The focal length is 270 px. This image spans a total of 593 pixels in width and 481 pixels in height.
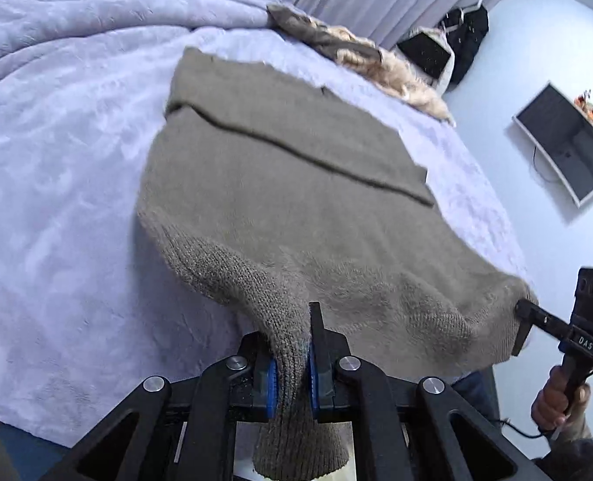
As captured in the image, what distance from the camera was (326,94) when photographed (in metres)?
0.47

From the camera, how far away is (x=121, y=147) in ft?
0.63

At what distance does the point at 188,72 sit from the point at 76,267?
29.6 cm

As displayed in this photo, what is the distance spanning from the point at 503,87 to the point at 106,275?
2265 millimetres

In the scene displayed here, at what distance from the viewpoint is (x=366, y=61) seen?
657 mm

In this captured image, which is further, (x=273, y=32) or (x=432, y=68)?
(x=432, y=68)

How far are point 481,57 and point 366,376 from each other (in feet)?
8.09

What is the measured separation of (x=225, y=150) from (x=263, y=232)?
0.10 m

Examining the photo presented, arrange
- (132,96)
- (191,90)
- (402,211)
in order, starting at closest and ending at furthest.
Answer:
1. (132,96)
2. (191,90)
3. (402,211)

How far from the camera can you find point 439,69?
4.969ft

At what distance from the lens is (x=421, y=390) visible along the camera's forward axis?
0.06m

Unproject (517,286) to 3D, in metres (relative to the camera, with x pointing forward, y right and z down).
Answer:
(0.202, 0.223, 0.046)

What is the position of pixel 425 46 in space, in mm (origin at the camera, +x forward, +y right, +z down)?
(1488, 984, -1480)

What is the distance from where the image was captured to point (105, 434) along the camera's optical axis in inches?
1.60

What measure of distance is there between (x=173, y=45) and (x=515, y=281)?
59.2 cm

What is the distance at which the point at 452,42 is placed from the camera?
1402 millimetres

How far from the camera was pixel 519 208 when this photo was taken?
120.4 centimetres

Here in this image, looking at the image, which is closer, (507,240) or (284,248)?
(284,248)

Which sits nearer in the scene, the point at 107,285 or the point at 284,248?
the point at 107,285

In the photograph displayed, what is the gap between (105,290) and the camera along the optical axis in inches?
5.25

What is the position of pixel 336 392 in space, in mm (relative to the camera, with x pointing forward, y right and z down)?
(68, 12, 44)

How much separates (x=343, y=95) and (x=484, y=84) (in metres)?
1.80

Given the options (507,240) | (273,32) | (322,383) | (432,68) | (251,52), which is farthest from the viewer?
(432,68)
